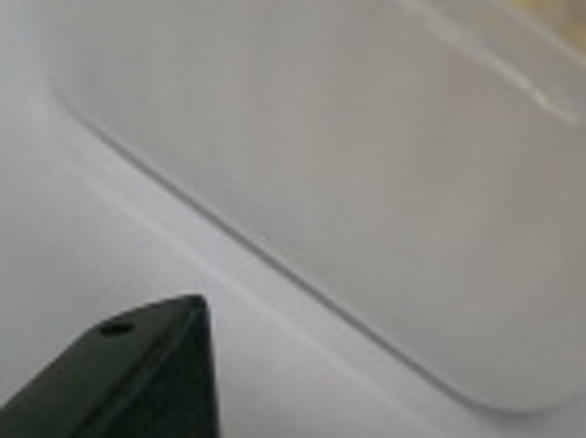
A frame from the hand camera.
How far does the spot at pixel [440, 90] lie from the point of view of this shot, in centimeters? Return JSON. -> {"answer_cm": 11.7}
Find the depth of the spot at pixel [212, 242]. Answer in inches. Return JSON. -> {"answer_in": 7.8}
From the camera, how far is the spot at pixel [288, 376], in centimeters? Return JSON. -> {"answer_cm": 18.3}
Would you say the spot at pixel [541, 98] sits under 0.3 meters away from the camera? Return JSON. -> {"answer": true}
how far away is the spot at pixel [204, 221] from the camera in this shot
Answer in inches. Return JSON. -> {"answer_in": 7.9}
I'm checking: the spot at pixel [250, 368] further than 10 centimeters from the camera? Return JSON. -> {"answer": true}
